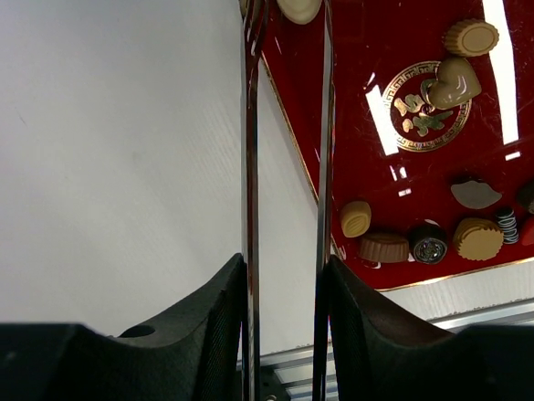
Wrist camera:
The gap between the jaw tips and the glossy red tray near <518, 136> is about 17.8 cm.
